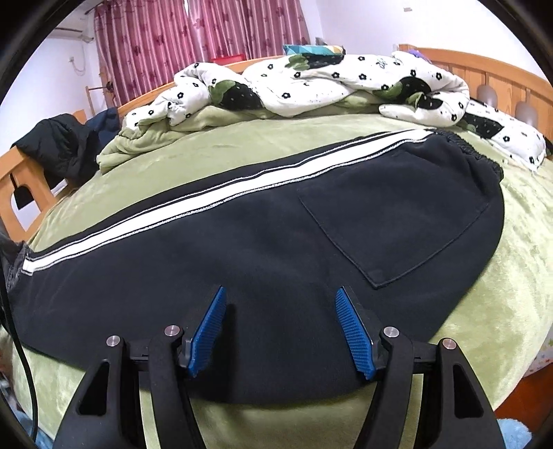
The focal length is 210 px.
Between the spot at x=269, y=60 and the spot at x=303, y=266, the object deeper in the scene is the spot at x=269, y=60.
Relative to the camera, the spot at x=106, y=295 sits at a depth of 16.0 cm.
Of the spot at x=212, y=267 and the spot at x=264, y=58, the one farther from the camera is the spot at x=264, y=58.
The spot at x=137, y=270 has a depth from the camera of 18.1 cm.
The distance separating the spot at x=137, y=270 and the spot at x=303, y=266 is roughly 16.6 cm.
